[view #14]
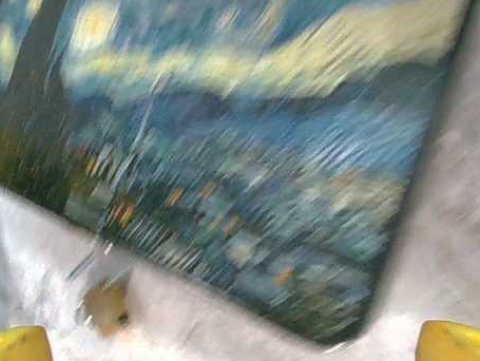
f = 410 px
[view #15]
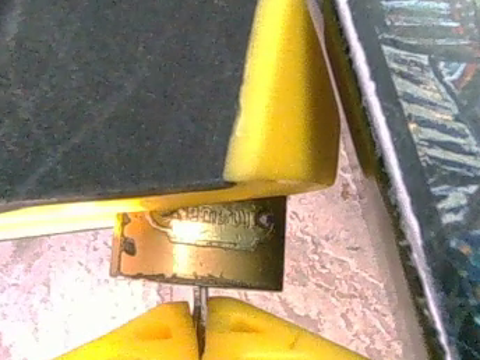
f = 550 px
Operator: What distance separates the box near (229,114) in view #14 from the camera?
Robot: 14.8 centimeters.
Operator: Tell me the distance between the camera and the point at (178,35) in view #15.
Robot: 6.7 centimeters.
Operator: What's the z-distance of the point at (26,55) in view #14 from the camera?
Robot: 20.8 centimeters.
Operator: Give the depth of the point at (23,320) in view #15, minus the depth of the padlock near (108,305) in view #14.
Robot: -8.1 centimeters.
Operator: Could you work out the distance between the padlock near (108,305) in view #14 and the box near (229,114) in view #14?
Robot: 16.1 centimeters.
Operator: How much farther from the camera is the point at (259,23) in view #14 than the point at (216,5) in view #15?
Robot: 8.1 centimeters.
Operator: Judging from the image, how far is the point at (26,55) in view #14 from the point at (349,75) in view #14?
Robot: 16.6 centimeters.
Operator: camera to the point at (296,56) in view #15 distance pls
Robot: 7.7 centimeters.
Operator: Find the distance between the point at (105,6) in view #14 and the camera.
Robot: 19.0 centimeters.
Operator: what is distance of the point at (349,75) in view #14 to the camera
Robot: 13.1 centimeters.
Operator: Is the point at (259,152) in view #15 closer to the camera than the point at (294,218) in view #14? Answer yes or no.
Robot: Yes.
